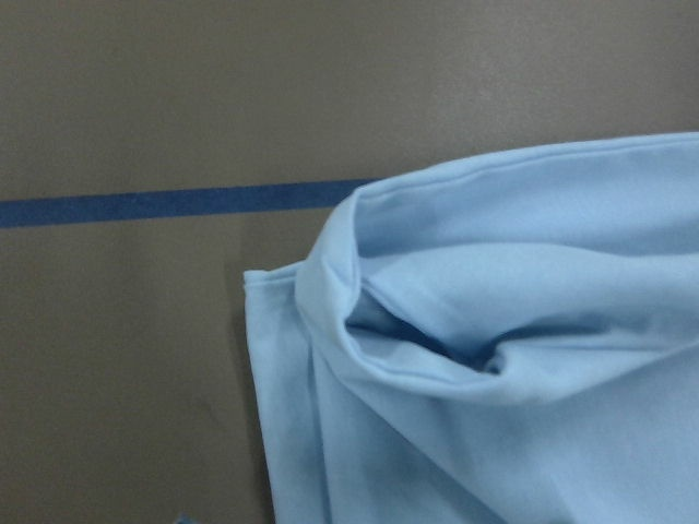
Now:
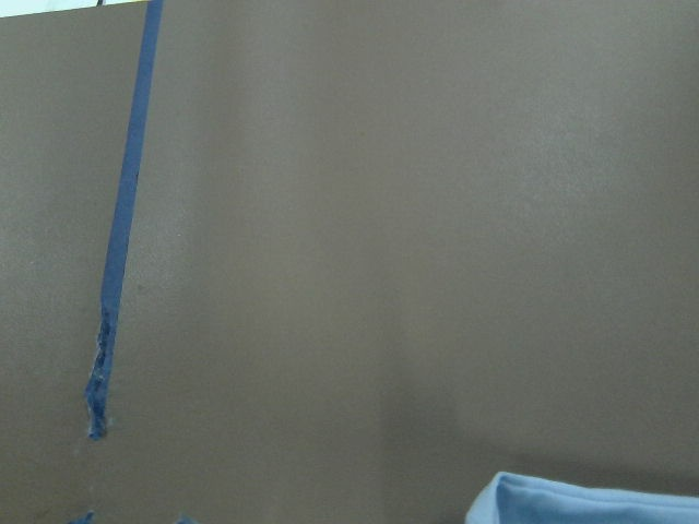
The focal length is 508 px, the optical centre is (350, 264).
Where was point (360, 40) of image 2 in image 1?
out of view
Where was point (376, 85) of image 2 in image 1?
out of view
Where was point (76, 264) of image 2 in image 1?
out of view
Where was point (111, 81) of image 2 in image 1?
out of view
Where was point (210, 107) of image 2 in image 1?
out of view
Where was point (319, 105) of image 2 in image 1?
out of view
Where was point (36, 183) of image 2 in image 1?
out of view
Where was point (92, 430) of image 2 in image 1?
out of view
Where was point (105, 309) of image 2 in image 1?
out of view
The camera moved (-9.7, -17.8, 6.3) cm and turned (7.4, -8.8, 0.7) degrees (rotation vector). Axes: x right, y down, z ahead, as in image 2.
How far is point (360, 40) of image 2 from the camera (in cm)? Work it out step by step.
Match in image 1: out of view, so can't triangulate
Estimated depth: about 24.8 cm
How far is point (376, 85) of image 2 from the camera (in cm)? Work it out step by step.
Match in image 1: out of view, so can't triangulate
Estimated depth: about 23.7 cm
